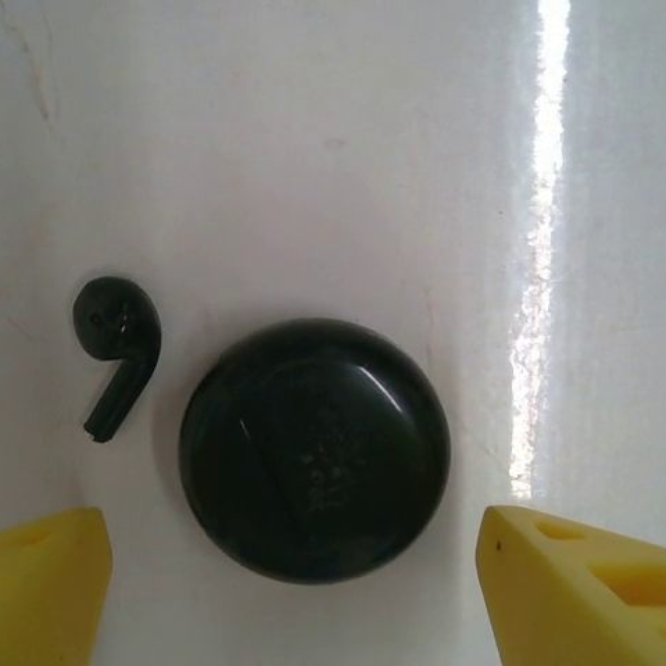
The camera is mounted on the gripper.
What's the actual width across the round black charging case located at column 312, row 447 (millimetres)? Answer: The round black charging case located at column 312, row 447: about 48 mm.
